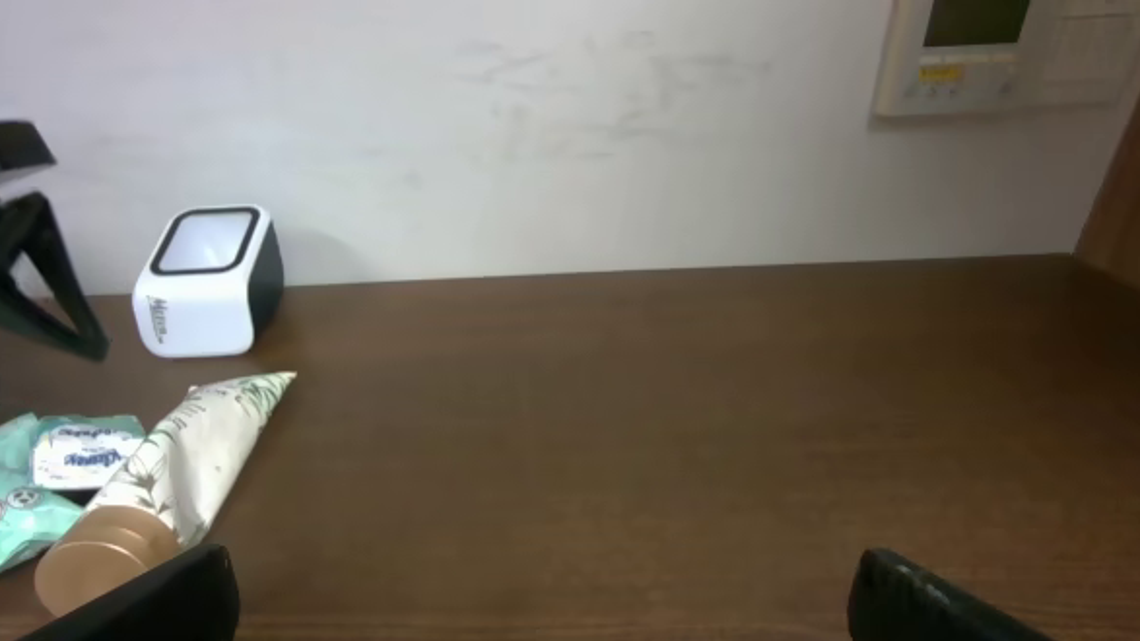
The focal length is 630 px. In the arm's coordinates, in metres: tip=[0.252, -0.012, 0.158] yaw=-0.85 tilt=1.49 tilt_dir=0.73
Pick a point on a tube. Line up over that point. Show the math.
Tube: at (197, 451)
Where the gripper would land: below the picture
Offset right in the picture ~ -0.202 m
Offset up in the picture ~ 0.213 m
Picture right, in the arm's axes = (cos(yaw), sin(yaw)) = (cos(-0.85), sin(-0.85)) = (0.660, -0.751)
Picture up, in the arm's axes = (-sin(yaw), cos(yaw)) = (0.751, 0.660)
Move = offset right * picture right + offset up * picture up = -0.202 * (0.660, -0.751) + 0.213 * (0.751, 0.660) = (0.027, 0.292) m
New position = tip + move = (0.252, -0.012) + (0.027, 0.292) = (0.279, 0.280) m
Distance to move = sqrt(0.027**2 + 0.292**2) = 0.293 m
Lined up to begin with (within 0.02 m)? 0.293 >= 0.02, so no
